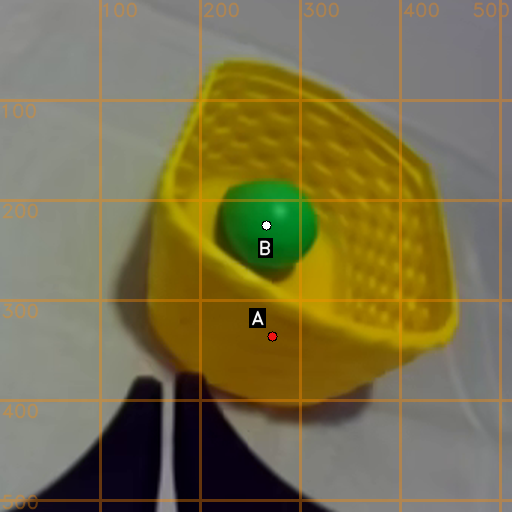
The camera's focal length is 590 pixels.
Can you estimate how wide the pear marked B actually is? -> 0.061 m.
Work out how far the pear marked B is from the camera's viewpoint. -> 0.363 m.
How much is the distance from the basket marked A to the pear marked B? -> 0.111 m.
